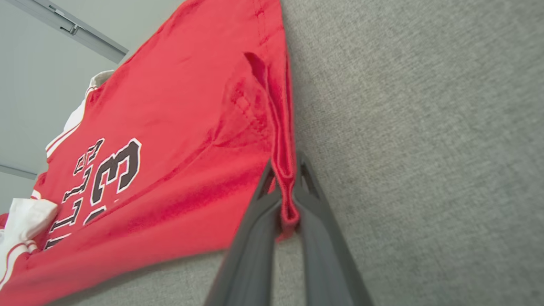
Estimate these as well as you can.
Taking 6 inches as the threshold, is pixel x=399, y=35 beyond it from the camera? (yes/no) No.
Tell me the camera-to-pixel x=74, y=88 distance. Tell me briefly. Looks like 32.1 inches.
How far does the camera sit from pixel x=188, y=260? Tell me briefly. 5.7 inches or so.
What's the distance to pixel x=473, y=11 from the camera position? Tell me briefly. Roughly 3.4 inches from the viewpoint.
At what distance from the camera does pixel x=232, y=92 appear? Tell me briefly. Approximately 4.9 inches.
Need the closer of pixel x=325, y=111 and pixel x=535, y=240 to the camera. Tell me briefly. I'd say pixel x=535, y=240.
